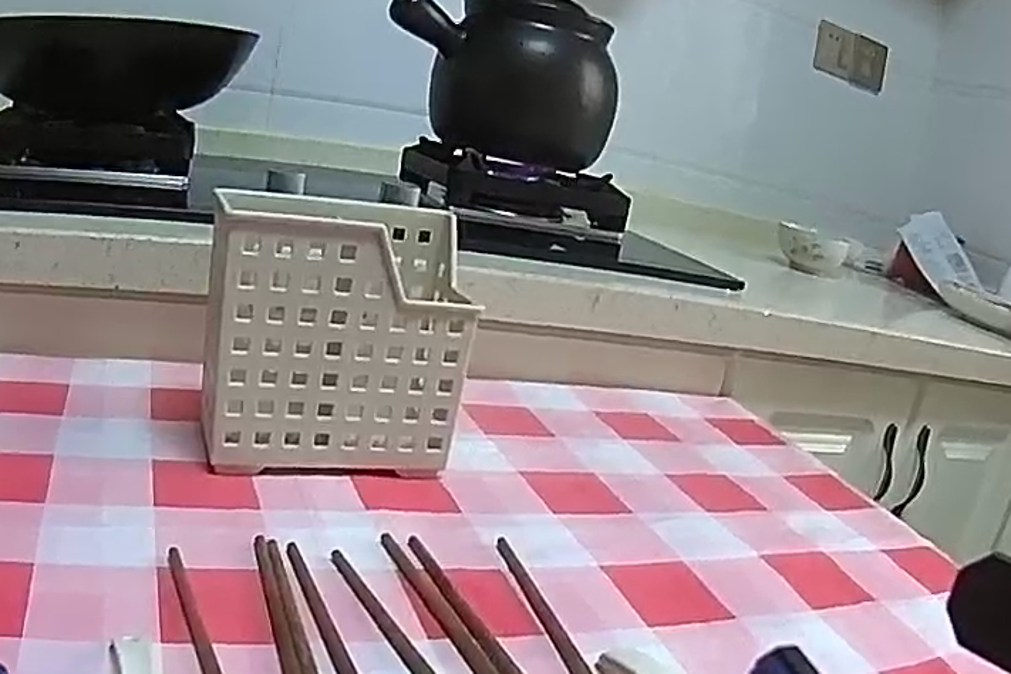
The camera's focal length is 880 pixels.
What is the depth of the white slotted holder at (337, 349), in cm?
48.8
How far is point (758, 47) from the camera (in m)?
1.268
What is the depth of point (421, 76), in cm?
117.5
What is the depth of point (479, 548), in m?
0.452
